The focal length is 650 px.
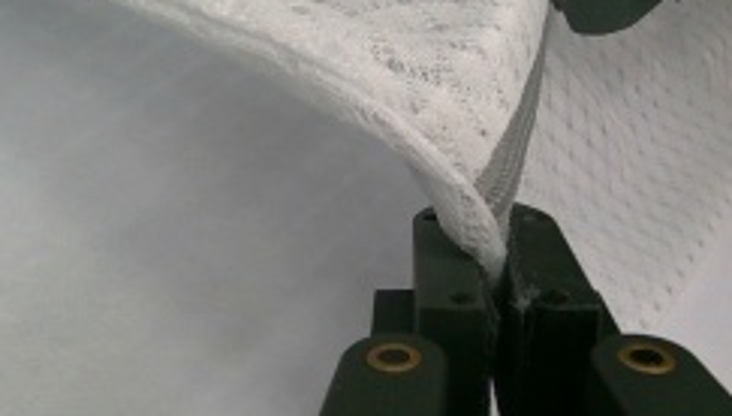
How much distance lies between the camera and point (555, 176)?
0.153 metres

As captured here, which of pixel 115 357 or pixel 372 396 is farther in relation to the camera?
pixel 115 357

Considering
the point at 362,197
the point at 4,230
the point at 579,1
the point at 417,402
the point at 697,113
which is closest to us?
the point at 417,402

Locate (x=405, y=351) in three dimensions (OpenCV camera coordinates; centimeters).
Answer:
(0.4, 1.6, 7.1)

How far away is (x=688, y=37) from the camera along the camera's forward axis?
0.615 feet

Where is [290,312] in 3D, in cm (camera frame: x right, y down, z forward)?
(-1.3, 1.9, 11.9)

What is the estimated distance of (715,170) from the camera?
17.5 centimetres

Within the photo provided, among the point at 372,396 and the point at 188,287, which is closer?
the point at 372,396

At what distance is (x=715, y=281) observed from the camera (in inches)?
6.41

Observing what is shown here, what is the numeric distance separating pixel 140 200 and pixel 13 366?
3.3 cm

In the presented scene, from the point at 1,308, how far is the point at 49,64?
43 mm

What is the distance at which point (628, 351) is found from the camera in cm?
6.8

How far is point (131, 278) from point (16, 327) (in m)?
0.018

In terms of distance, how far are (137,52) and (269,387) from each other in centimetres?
6.5

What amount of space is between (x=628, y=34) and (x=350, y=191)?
0.100m

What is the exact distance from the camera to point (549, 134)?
6.13 inches

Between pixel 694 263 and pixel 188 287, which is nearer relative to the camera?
pixel 188 287

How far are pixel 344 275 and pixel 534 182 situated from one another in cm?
5.2

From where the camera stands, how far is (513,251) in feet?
0.285

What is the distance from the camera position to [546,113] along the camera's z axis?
15.7cm

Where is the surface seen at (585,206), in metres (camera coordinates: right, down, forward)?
(0.053, 0.000, 0.154)

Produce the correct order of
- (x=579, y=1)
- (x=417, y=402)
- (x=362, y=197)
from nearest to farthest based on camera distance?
1. (x=417, y=402)
2. (x=362, y=197)
3. (x=579, y=1)

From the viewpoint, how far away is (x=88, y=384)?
104mm
